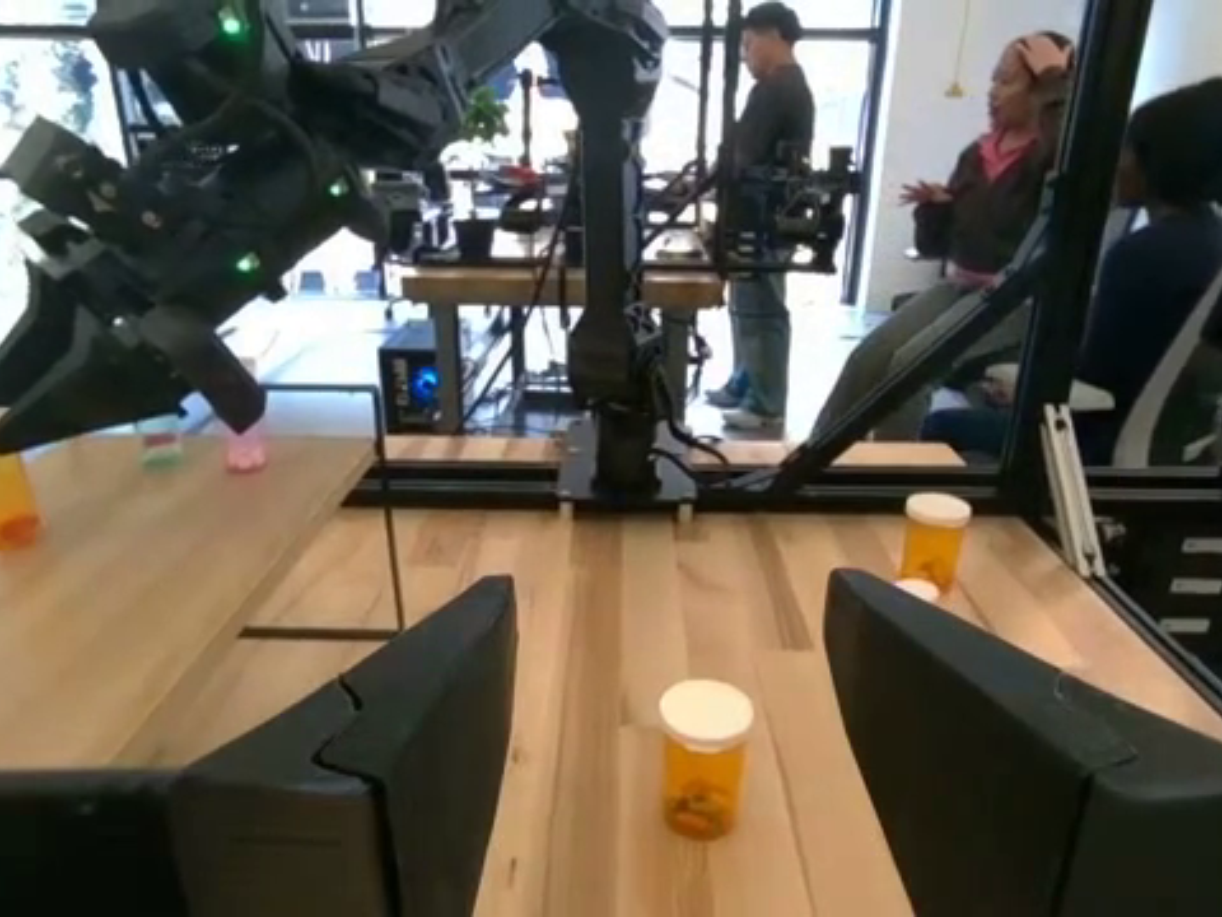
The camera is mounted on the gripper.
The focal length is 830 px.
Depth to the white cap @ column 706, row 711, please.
0.40 m.
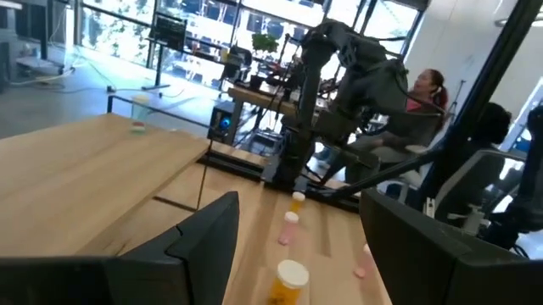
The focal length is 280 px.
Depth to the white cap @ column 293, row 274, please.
0.38 m.
